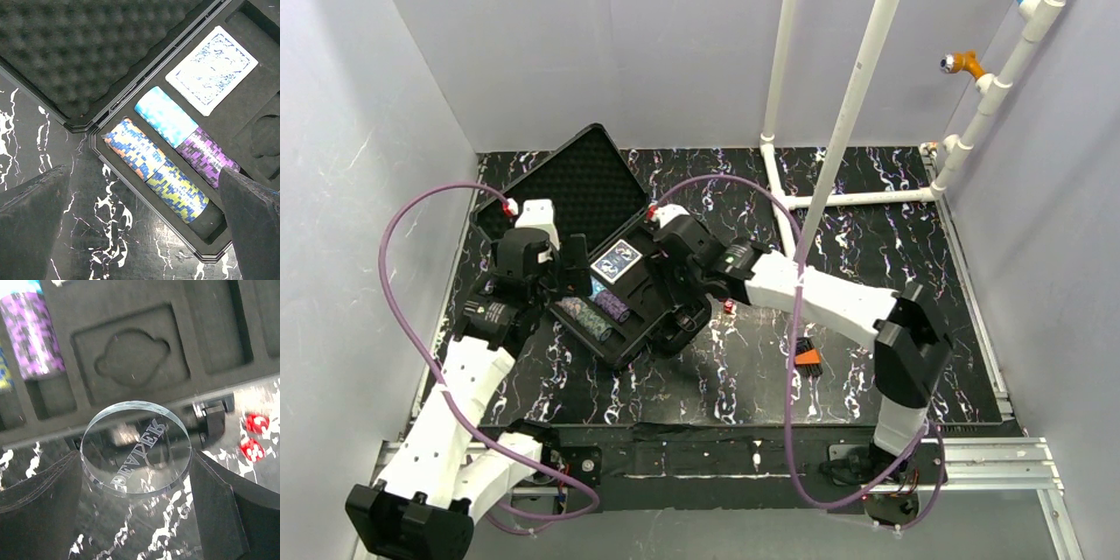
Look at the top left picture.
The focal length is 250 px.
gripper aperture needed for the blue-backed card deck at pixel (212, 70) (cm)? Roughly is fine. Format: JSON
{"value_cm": 9}
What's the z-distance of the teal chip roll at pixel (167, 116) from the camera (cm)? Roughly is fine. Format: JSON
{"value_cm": 29}
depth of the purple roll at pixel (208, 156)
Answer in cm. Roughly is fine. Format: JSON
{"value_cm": 28}
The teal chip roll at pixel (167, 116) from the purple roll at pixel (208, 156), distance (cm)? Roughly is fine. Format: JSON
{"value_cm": 6}
